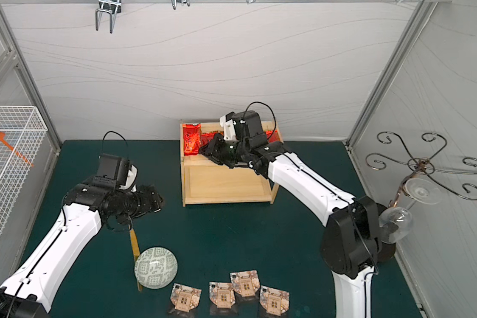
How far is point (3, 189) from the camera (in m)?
0.638
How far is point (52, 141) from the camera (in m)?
1.224
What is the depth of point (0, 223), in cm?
62.5
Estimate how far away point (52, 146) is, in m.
1.239
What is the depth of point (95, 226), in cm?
55.2
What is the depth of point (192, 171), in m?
1.117
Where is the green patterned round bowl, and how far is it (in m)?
(156, 267), 0.902 m
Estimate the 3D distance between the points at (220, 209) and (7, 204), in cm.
62.7
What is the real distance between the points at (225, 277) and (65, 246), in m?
0.530
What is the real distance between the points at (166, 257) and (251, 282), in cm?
25.1
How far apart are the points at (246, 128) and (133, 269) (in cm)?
48.5
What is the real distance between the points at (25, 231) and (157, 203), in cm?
57.6
